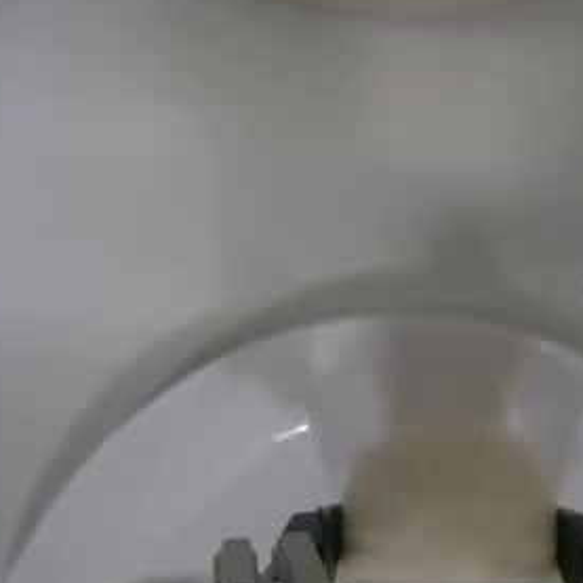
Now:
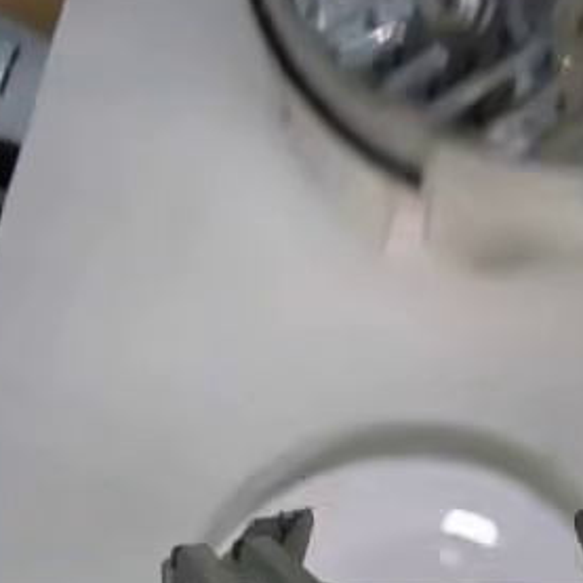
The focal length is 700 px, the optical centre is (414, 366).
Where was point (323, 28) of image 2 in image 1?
out of view
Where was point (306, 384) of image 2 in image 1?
[176, 244]
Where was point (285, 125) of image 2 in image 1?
out of view
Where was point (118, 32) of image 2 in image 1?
out of view
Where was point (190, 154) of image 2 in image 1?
out of view
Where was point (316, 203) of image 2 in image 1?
out of view
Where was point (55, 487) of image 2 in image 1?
out of view
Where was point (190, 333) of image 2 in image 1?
out of view
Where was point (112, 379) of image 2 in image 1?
out of view
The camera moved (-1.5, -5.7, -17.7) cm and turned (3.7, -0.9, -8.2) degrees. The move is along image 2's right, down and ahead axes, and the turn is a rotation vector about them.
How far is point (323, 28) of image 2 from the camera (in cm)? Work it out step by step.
Match in image 1: out of view, so can't triangulate
Depth by eye ≈ 34.9 cm
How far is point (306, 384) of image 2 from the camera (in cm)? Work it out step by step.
Match in image 1: (176, 244)
Lens distortion: small
Corrected for the turn = (176, 244) rotated by (-3.7, 0.9, 8.2) degrees = (207, 259)
Disparity in y = 259 - 384 = -125 px
Pixels from centre = 259 - 366 = -107 px
Depth = (focal length × move down - pixels from centre × move ahead) / disparity = (700 × (-5.7) - (-107) × (-17.7)) / (-125) = (-3990 - 1893.9) / (-125) = -5883.9 / (-125) = 47.1 cm
